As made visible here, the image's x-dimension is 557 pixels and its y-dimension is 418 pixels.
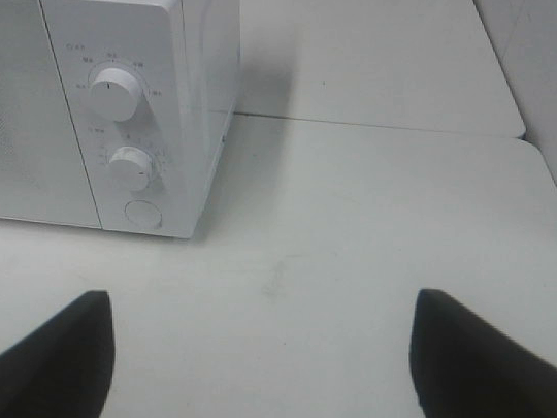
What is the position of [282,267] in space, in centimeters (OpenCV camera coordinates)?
(0.3, 5.8, 50.9)

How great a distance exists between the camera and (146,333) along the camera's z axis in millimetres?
451

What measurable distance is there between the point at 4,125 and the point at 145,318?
206mm

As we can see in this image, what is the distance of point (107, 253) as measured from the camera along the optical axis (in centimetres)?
51.2

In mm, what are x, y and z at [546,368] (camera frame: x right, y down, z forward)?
(44, 26, 88)

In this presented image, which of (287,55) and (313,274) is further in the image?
(287,55)

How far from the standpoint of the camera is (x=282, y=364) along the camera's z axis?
0.436 metres

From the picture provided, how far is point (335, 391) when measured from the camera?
1.382 ft

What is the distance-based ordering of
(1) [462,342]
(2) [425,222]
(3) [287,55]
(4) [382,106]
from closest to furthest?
(1) [462,342]
(2) [425,222]
(4) [382,106]
(3) [287,55]

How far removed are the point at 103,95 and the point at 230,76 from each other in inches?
9.78

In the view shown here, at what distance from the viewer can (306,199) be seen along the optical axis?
578mm

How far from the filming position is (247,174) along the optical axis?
23.80 inches

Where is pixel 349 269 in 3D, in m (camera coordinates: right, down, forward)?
(0.069, 0.060, 0.510)

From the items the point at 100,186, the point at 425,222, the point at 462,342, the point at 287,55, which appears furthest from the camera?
the point at 287,55

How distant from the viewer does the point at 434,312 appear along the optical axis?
0.353ft

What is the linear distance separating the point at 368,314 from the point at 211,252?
16.3cm

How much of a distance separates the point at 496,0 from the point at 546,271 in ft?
1.735

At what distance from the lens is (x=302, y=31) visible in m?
0.865

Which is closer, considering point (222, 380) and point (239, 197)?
point (222, 380)

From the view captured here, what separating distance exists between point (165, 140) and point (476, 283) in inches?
12.65

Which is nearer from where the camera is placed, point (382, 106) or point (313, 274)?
point (313, 274)

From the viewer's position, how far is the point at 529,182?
61.6 centimetres
